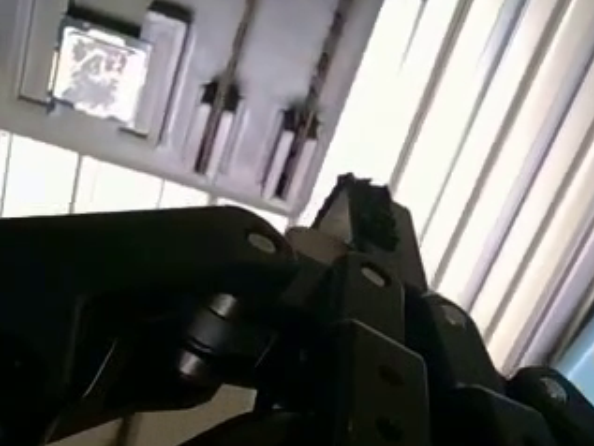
Question: I'm wondering how far the grey holder at [163, 70] is from the point at [169, 107]. I need it in centimetres.
Answer: Roughly 1.8 centimeters

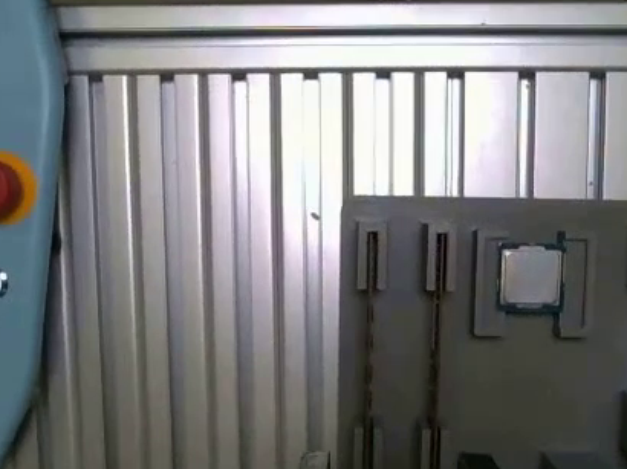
Question: I'm wondering how far the ram at [435, 349] is from the grey holder at [526, 402]. I need it in centimetres.
Answer: Roughly 6.2 centimeters

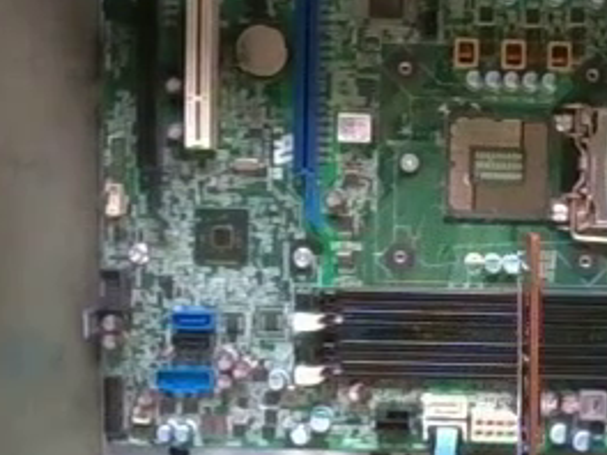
Question: I'm wondering how far the point at [366, 159] is from the point at [555, 240]. I need it in centimetres.
Answer: Roughly 8.2 centimeters

